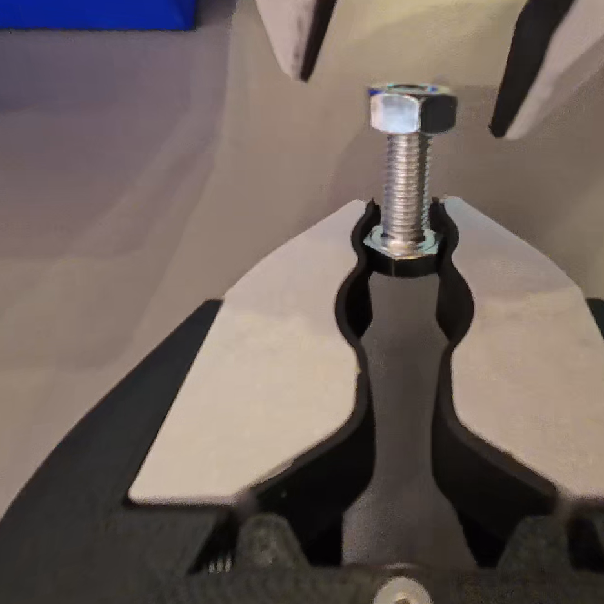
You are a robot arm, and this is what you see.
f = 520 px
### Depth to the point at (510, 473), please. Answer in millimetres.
64 millimeters

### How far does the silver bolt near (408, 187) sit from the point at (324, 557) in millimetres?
113 millimeters

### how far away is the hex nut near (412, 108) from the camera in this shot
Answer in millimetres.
89 millimeters

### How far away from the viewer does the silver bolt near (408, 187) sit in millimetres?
100 millimeters

